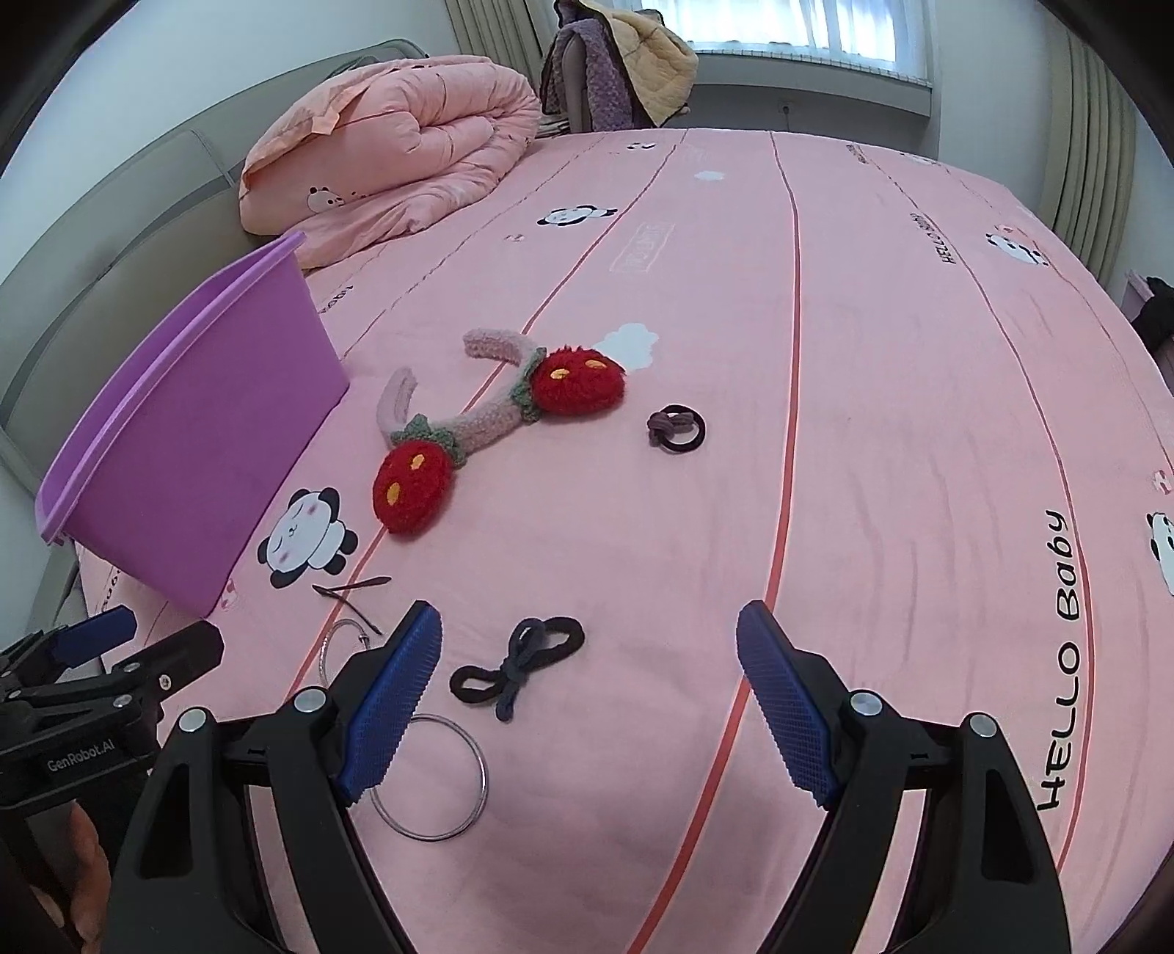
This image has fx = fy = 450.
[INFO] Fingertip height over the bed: 3.9 inches.
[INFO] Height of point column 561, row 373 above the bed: 1.2 inches.
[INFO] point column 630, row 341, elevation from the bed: 0.0 inches.
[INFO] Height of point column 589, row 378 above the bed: 1.2 inches.
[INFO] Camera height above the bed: 8.8 inches.
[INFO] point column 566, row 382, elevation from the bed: 1.2 inches.
